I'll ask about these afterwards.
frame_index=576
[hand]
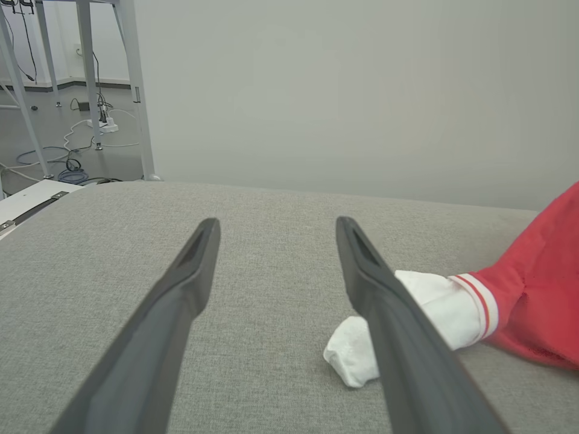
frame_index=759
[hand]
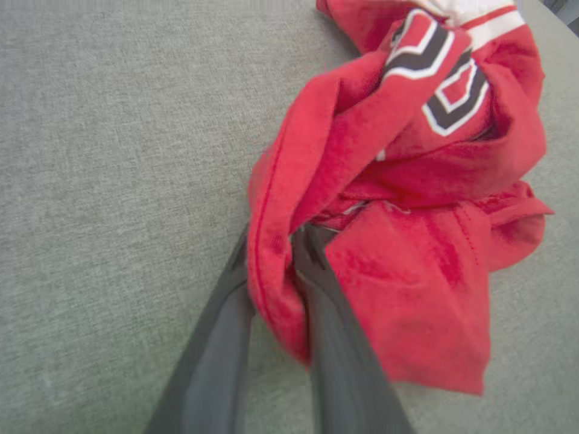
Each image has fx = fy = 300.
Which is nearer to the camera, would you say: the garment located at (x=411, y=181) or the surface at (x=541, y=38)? garment located at (x=411, y=181)
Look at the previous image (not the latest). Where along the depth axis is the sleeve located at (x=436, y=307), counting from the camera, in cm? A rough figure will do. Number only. 24
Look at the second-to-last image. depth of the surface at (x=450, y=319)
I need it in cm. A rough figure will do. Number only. 24
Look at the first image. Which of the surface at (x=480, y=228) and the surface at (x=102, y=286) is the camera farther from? surface at (x=480, y=228)
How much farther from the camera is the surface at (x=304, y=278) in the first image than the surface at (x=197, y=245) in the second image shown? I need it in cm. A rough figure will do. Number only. 18
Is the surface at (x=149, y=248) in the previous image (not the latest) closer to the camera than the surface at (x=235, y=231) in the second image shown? nope
